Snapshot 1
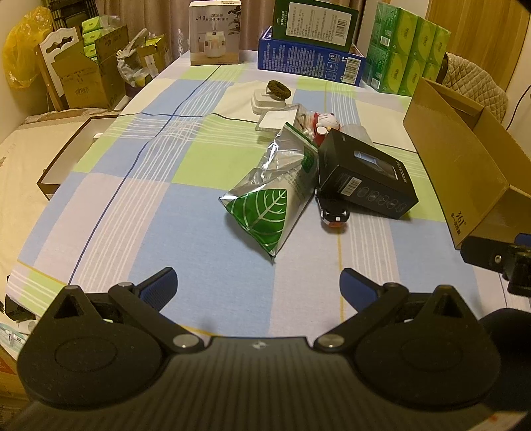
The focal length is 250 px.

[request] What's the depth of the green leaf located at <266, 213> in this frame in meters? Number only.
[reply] 0.253
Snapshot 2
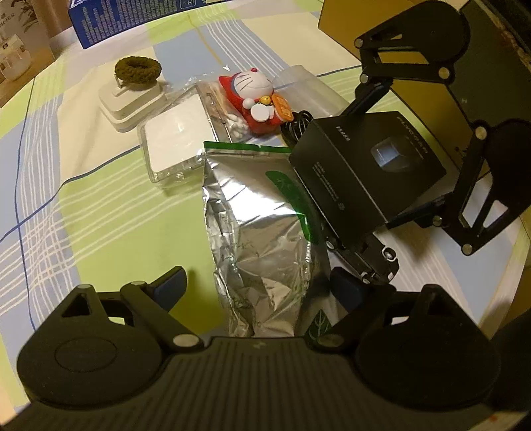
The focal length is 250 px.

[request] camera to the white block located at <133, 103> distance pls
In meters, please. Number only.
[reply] 0.199
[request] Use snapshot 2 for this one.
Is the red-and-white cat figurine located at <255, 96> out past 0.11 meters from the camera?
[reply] Yes
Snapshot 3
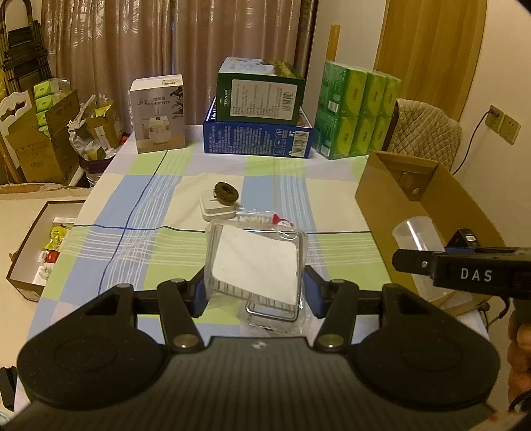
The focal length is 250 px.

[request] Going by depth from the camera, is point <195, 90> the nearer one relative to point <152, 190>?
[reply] No
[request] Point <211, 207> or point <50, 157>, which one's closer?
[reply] point <211, 207>
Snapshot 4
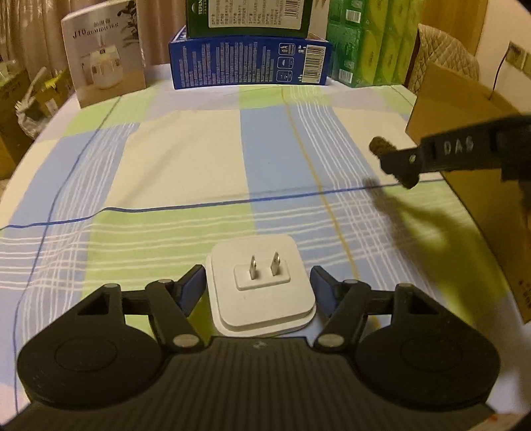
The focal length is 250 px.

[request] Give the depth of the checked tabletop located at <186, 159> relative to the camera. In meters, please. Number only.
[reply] 0.252
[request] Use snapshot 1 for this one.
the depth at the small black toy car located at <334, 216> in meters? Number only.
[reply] 0.268
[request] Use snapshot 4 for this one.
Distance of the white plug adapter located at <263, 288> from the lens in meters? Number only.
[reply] 0.131
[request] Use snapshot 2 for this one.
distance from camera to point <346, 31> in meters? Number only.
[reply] 0.275
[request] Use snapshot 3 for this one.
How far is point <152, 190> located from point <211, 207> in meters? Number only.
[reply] 0.159
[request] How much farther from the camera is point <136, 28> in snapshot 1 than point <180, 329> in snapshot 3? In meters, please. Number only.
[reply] 1.154
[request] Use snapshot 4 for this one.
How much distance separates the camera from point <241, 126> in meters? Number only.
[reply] 0.299
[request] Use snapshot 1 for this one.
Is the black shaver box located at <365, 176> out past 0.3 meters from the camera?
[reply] No
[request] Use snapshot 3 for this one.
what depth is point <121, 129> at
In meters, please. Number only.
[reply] 1.061
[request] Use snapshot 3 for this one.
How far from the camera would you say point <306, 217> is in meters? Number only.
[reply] 0.485
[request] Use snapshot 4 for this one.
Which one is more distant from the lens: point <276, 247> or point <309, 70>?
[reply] point <309, 70>
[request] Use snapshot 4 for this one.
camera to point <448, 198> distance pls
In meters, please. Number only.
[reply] 0.241
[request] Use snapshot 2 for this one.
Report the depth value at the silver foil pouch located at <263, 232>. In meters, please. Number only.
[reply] 0.147
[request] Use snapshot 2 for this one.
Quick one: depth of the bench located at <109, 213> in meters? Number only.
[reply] 0.183
